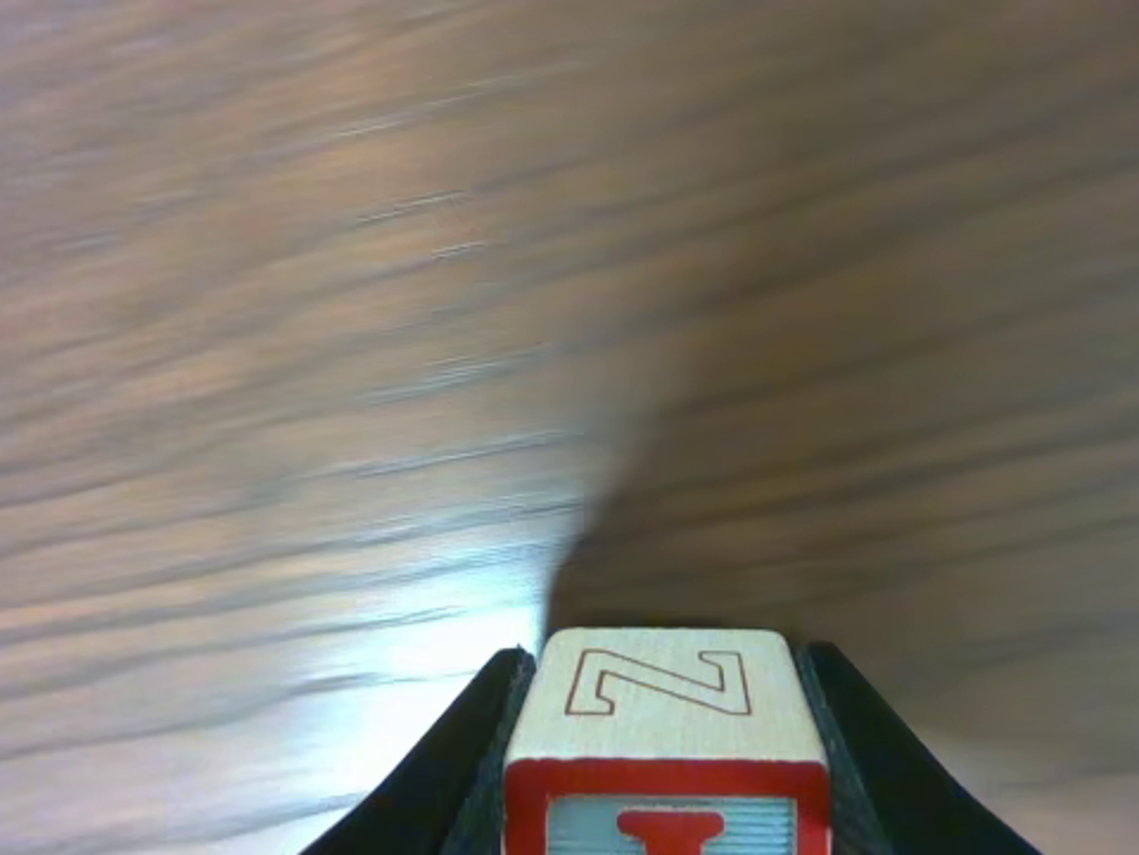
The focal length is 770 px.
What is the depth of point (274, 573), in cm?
10.7
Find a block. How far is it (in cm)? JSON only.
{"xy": [667, 763], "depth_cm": 6.9}
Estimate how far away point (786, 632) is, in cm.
9.6
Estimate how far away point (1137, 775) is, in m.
0.09
